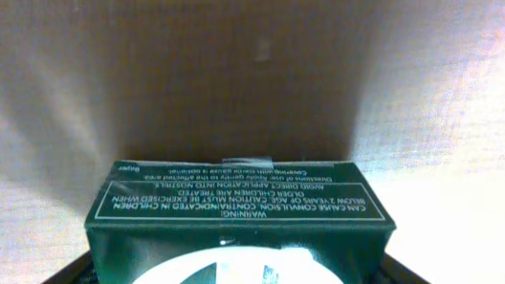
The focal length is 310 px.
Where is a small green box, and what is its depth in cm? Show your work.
Pixel: (250, 235)
Edges: (87, 235), (389, 235)
Size in the image = 389 - 87 = 302 px
Physical size ≈ 5.8 cm
Distance from the camera = focal length × physical size / size in the image = 310 × 5.8 / 302 = 6.0 cm
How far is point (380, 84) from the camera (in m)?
0.069
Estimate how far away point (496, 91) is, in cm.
7.1
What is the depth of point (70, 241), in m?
0.098
